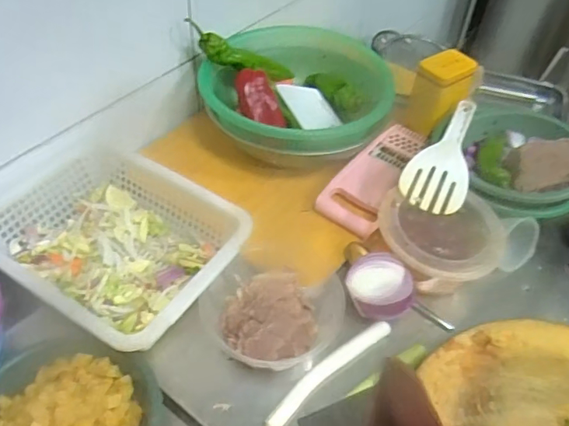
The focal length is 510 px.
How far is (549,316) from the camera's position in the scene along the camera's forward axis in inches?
27.79

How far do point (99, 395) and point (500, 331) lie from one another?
0.470 meters

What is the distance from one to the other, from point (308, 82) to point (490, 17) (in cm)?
127.1

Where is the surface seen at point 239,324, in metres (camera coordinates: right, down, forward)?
(-0.055, 0.138, 0.629)

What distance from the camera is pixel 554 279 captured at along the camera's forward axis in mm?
753

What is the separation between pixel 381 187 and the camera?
809 mm

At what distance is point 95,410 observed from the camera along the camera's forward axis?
0.555 metres

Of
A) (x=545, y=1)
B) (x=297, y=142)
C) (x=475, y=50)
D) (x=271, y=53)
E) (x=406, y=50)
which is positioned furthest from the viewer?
(x=475, y=50)

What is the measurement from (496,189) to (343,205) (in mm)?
225

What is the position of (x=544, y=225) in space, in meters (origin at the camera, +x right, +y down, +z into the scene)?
(0.391, 0.019, 0.766)

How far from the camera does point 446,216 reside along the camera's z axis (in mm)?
709

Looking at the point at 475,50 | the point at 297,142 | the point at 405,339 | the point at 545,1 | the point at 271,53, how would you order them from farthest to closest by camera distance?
the point at 475,50 → the point at 545,1 → the point at 271,53 → the point at 297,142 → the point at 405,339

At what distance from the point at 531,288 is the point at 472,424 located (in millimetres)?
284

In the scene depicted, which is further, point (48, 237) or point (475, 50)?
point (475, 50)

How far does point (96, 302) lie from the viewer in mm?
626

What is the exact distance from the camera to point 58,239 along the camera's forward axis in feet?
2.293

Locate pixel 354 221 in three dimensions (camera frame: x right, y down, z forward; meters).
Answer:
(0.103, 0.012, 0.748)

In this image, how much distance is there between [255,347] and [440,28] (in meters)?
1.731

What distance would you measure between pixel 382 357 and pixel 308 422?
12.38 inches

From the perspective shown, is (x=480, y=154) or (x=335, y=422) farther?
(x=480, y=154)

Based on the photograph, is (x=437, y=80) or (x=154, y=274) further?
(x=437, y=80)

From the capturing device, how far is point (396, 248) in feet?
2.184

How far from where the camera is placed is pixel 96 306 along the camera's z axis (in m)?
0.622
